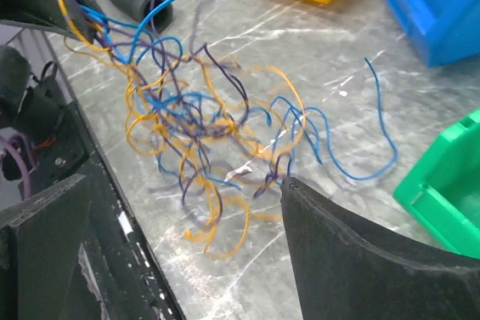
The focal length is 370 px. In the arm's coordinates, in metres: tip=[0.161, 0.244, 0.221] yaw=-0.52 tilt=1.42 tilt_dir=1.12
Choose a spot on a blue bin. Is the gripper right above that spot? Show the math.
Blue bin: pixel (477, 14)
Spot straight below the gripper: (300, 275)
Gap right in the picture ~ 0.173 m
Gap up in the picture ~ 0.161 m
Picture right, in the arm's axes = (cos(yaw), sin(yaw)) = (cos(-0.52), sin(-0.52)) = (0.868, -0.497)
Picture up, in the arm's axes = (-sin(yaw), cos(yaw)) = (0.497, 0.868)
Move = gap right * picture right + gap up * picture up = 0.173 * (0.868, -0.497) + 0.161 * (0.497, 0.868) = (0.230, 0.054) m
New position = tip + move = (0.161, 0.244) + (0.230, 0.054) = (0.391, 0.298) m
Length of the move = sqrt(0.230**2 + 0.054**2) = 0.236 m
Lined up (within 0.02 m)? 0.236 >= 0.02, so no
